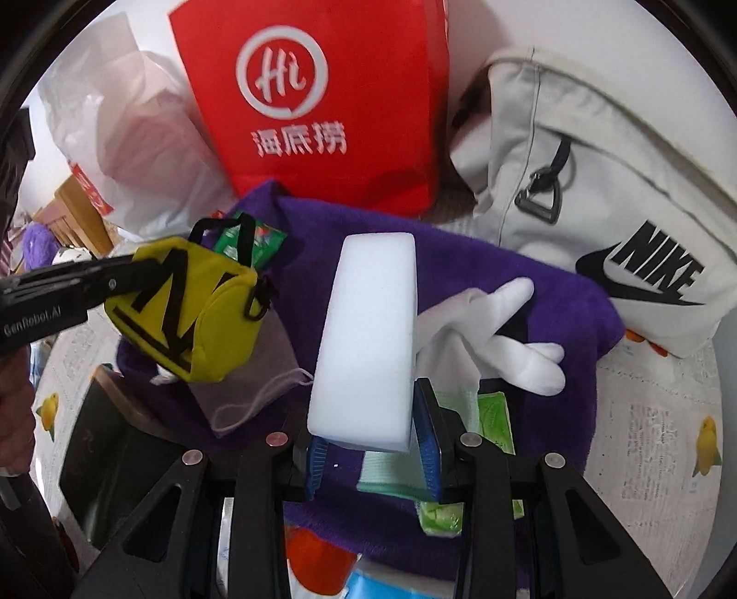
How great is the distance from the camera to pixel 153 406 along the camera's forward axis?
0.447ft

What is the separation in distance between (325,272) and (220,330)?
119 millimetres

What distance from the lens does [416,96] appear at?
0.155 meters

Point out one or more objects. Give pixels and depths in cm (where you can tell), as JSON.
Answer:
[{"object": "white foam block", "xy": [369, 341], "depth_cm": 8.9}, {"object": "yellow pouch", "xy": [184, 313], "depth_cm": 13.4}, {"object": "white glove", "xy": [496, 340], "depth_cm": 16.5}, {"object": "dark box", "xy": [115, 442]}, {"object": "thin mesh bag", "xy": [258, 382]}]

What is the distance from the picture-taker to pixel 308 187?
0.247 m

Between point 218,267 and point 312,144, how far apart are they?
133 mm

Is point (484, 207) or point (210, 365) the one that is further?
point (484, 207)

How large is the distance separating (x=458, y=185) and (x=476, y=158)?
93mm

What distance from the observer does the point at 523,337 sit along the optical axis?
0.611 ft

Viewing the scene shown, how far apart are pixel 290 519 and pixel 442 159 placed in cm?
28.8

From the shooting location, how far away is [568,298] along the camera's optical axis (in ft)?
0.560

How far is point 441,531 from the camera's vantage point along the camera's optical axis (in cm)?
10.8

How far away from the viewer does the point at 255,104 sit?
7.05 inches

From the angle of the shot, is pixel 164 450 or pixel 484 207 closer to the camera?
pixel 164 450

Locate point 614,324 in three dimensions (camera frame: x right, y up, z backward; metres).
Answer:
(0.171, -0.008, -0.149)

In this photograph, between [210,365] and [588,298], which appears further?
[588,298]

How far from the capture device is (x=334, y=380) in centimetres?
8.5

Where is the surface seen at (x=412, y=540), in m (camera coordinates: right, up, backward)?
(0.019, -0.116, -0.110)
